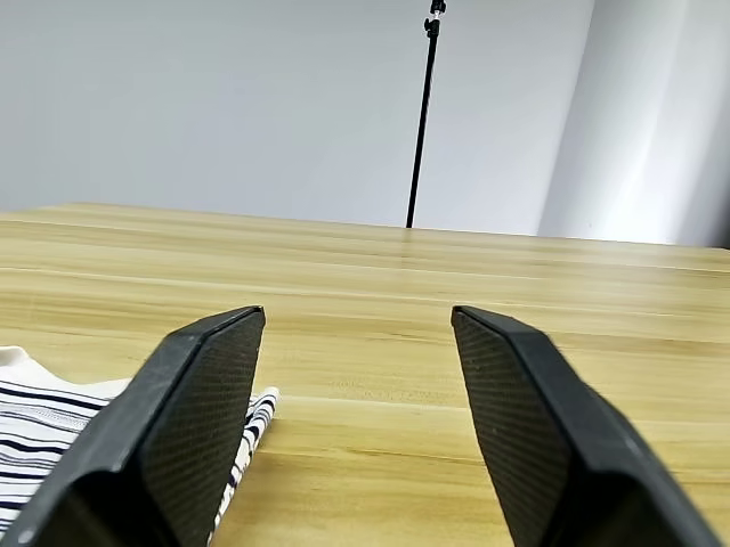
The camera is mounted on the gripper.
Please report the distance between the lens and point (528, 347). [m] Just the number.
0.067
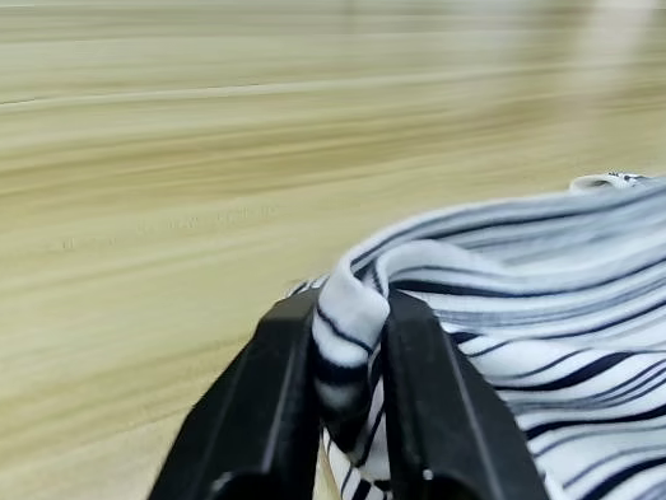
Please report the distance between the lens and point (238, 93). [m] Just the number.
0.307
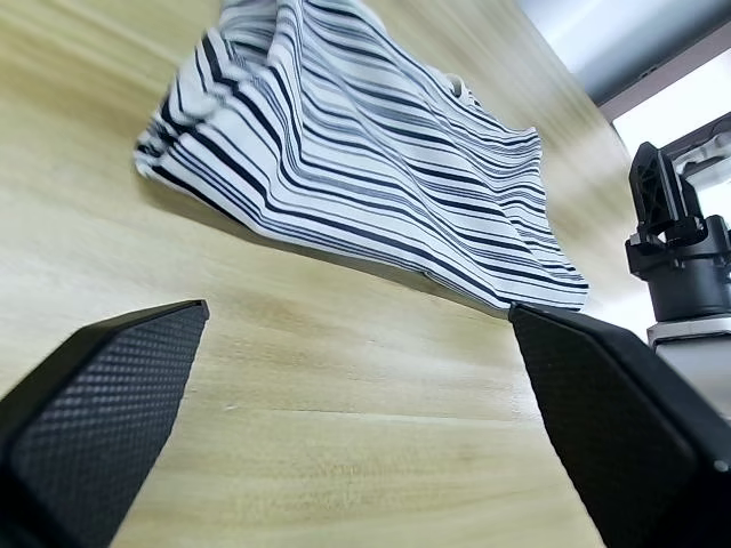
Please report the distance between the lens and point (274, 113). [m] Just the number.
0.170
